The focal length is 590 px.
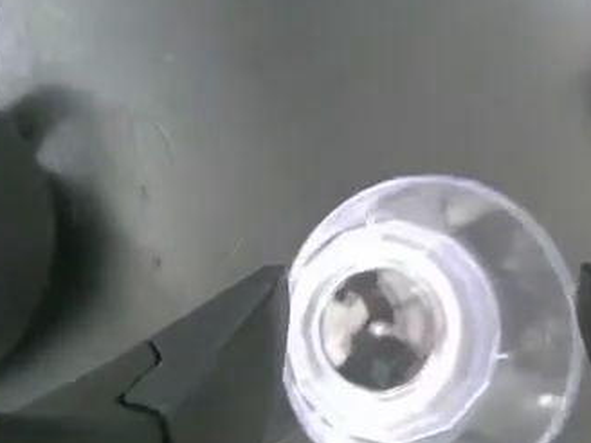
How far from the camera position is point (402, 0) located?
0.242m

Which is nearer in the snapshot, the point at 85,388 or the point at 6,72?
the point at 85,388

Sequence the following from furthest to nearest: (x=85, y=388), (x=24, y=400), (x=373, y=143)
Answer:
(x=373, y=143) → (x=24, y=400) → (x=85, y=388)

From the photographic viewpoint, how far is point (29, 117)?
0.224 m

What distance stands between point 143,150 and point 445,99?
4.76 inches

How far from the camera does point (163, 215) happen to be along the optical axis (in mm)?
220

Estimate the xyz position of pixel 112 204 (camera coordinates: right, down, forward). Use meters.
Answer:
(-0.064, -0.007, 0.220)

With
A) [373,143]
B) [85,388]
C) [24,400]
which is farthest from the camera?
[373,143]

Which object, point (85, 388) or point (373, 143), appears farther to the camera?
point (373, 143)

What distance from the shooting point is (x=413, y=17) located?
24.1 centimetres

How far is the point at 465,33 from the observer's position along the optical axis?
0.241m

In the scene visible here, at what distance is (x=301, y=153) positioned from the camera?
228mm

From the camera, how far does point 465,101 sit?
236 millimetres

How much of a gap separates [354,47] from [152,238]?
0.109m

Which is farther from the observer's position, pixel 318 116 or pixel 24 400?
pixel 318 116

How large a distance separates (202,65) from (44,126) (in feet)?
0.199

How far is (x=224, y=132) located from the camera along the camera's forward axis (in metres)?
0.227

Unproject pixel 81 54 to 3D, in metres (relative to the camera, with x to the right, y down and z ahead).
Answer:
(-0.079, -0.063, 0.229)

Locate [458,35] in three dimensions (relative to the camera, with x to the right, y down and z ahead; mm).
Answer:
(70, -81, 241)

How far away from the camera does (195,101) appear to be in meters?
0.228

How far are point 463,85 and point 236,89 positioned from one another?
9.4 cm

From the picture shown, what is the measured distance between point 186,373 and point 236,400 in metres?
0.015

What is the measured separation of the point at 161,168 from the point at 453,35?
0.132 m
